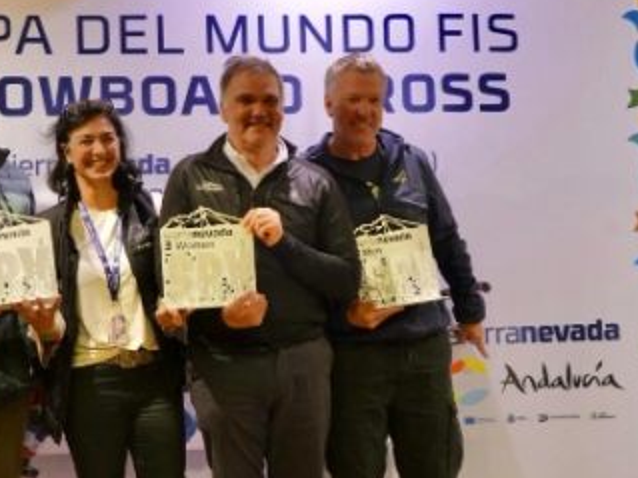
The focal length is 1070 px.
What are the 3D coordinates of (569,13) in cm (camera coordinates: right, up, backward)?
(76, 69, -333)

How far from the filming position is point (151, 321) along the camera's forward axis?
2.54 m

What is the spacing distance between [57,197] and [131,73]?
1.44 feet

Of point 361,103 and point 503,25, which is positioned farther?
point 503,25

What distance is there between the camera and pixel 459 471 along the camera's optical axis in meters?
2.92

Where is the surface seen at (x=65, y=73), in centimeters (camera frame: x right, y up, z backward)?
(-75, 49, -310)

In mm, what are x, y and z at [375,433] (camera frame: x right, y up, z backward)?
(139, -487, -2693)

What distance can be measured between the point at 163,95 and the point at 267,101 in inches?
26.2

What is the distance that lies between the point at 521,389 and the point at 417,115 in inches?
34.5

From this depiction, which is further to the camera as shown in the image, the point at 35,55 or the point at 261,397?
the point at 35,55

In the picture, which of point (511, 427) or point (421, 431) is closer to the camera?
point (421, 431)

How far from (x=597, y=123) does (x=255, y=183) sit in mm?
1258

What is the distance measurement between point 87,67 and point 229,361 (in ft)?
3.70

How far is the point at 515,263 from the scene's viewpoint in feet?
10.7

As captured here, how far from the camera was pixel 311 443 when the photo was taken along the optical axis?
98.7 inches

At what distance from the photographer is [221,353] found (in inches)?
97.5

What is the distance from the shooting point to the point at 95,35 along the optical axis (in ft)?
10.3

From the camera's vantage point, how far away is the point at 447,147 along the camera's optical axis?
325 cm

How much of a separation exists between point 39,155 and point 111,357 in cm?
85

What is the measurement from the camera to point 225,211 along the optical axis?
2.52m

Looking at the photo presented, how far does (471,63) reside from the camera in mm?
3285
